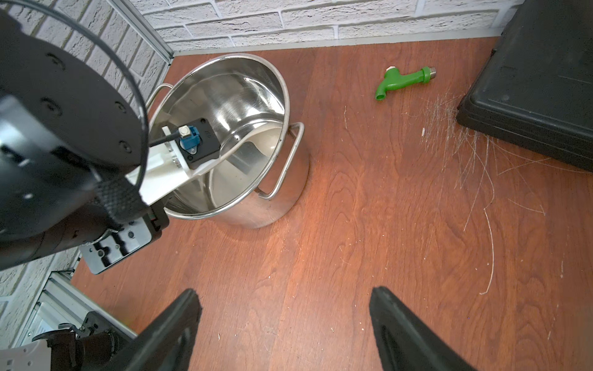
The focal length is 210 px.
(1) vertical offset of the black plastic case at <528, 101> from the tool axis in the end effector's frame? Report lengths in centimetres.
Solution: 5.3 centimetres up.
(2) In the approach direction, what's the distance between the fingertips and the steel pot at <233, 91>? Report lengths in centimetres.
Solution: About 40.3 centimetres.
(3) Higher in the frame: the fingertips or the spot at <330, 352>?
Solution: The fingertips.
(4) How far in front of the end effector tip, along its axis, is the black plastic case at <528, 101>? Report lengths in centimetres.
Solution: About 24.6 centimetres.
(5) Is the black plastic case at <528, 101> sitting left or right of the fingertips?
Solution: Right.
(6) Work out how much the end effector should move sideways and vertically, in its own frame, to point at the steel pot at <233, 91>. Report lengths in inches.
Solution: 4.5 inches left / 2.0 inches up.
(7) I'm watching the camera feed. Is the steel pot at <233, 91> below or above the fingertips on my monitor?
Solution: Above.
